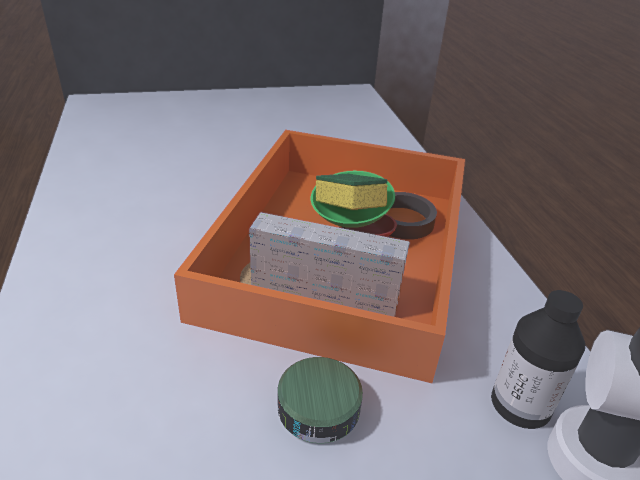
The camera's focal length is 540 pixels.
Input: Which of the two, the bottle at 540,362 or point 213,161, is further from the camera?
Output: Point 213,161.
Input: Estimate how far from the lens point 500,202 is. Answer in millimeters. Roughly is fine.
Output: 2095 millimetres.
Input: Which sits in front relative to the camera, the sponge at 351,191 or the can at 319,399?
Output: The can.
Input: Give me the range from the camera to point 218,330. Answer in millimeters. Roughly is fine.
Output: 636 millimetres.
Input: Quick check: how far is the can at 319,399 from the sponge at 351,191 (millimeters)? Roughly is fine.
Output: 277 millimetres.
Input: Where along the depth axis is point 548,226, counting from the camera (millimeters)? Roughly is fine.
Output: 1977 millimetres.
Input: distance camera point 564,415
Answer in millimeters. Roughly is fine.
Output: 526 millimetres.
